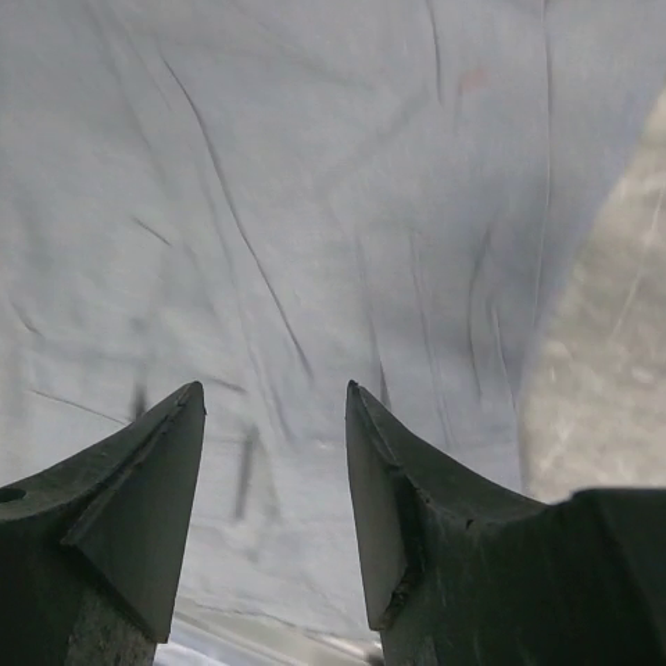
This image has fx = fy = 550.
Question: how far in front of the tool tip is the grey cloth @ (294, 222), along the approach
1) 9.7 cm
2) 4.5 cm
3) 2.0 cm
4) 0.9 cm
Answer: 1

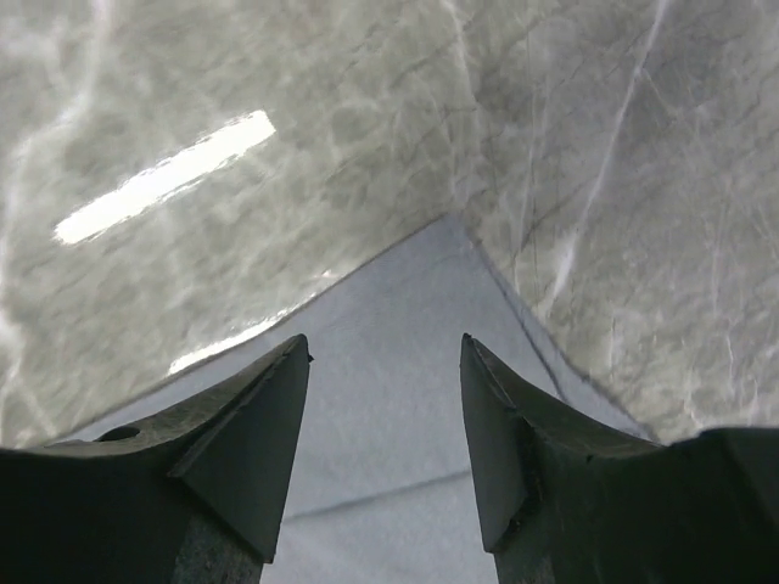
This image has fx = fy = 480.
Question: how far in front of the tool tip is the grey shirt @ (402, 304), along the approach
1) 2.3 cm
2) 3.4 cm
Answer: 2

